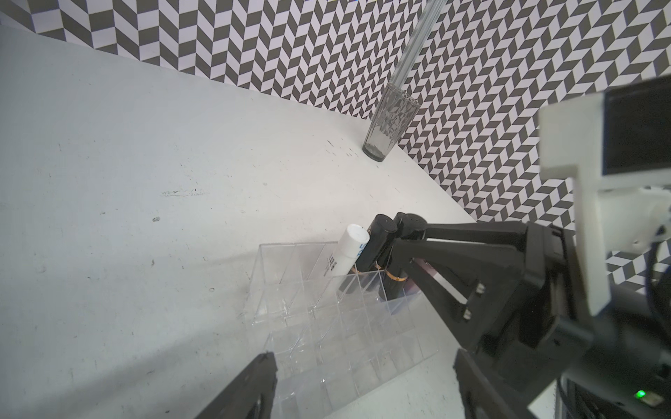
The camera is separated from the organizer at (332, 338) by 21.4 centimetres.
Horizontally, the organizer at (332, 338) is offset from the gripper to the left.
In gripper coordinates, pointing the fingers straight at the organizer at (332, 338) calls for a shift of 2.2 centimetres to the left and 9.5 centimetres down.
